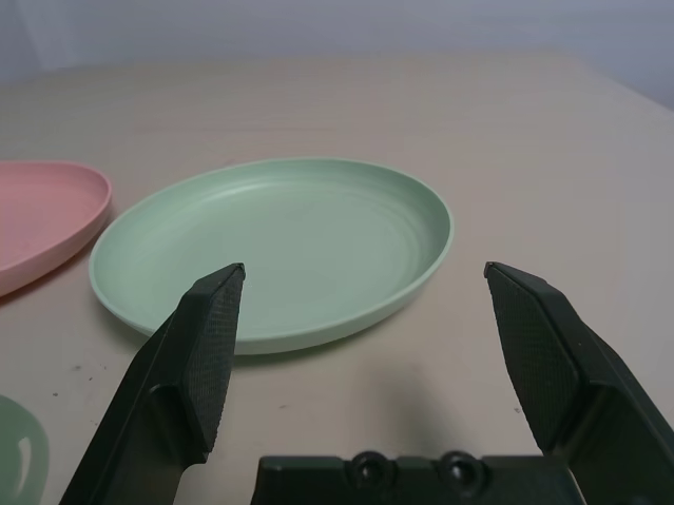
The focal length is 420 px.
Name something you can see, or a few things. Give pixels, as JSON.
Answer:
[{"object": "mint plate", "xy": [278, 248]}]

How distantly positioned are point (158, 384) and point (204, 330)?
0.017m

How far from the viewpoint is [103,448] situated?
65 mm

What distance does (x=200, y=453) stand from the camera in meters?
0.087

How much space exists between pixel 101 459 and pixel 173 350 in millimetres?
24

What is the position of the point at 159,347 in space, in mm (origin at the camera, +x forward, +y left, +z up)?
(85, 37, -20)

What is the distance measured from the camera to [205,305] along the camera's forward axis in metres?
0.096

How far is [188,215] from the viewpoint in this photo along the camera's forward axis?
26.8 centimetres

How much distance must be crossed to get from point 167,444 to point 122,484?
16 mm

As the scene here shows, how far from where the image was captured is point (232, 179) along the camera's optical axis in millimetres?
286

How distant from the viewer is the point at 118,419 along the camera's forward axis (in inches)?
2.73

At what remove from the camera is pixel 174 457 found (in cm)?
8.2

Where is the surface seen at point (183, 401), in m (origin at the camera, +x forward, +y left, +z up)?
(0.078, 0.029, -0.028)

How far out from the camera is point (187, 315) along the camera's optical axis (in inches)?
3.66
